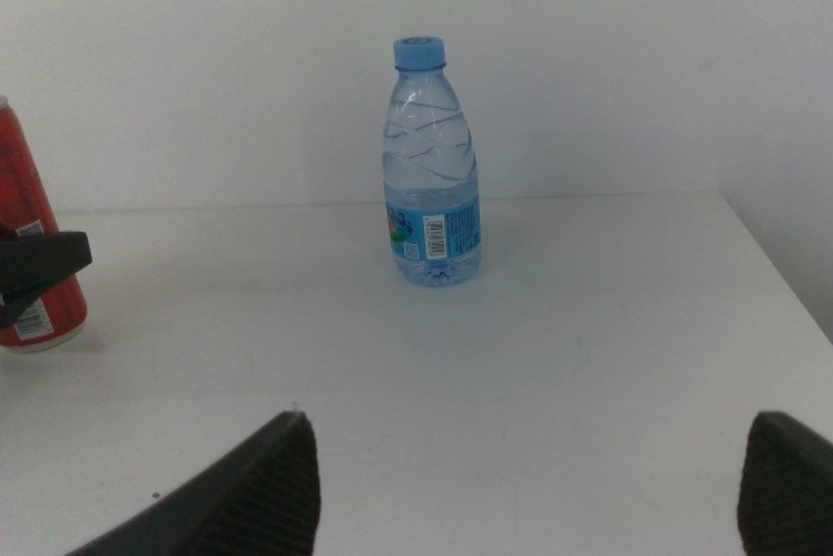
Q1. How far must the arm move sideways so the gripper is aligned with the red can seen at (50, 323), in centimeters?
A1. 29 left

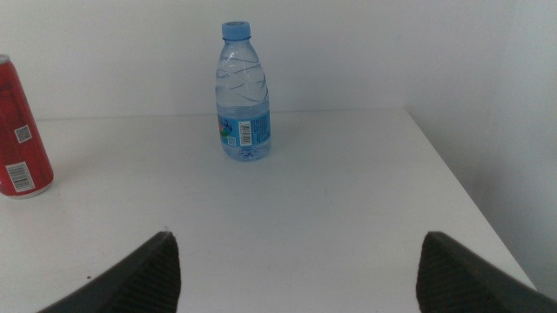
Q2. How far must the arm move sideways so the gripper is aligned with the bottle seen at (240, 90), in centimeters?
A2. 5 left

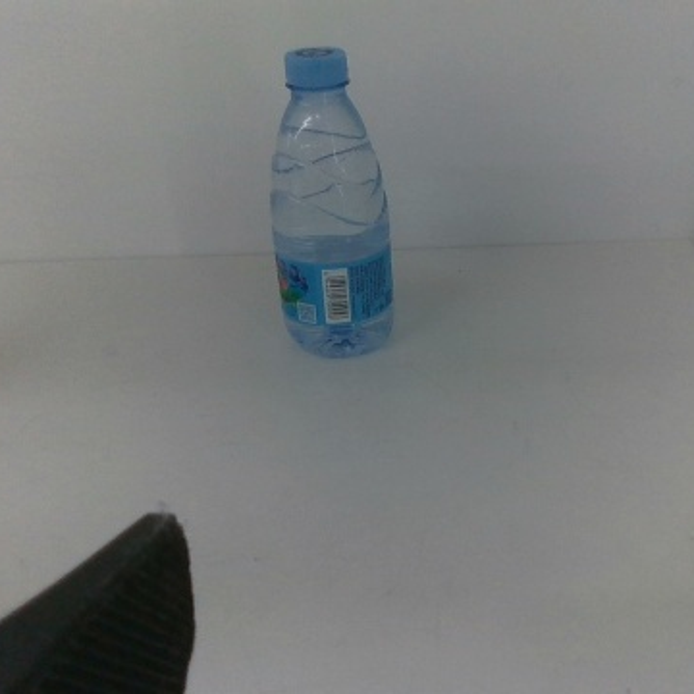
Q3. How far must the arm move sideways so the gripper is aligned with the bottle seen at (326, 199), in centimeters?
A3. 5 left

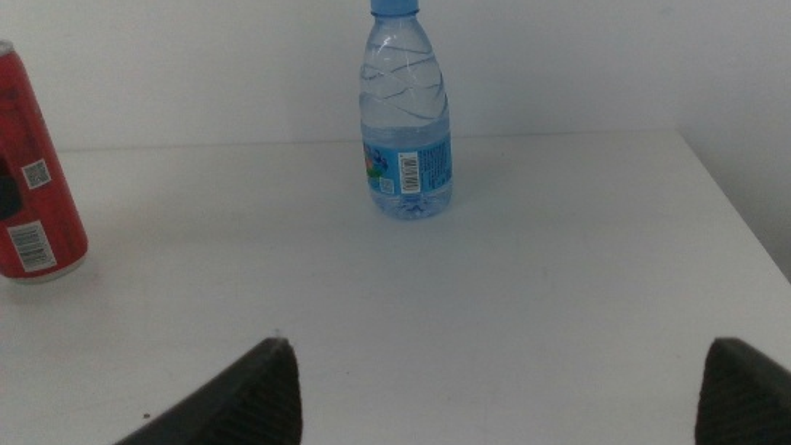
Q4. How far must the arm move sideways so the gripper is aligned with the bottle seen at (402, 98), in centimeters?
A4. 5 left

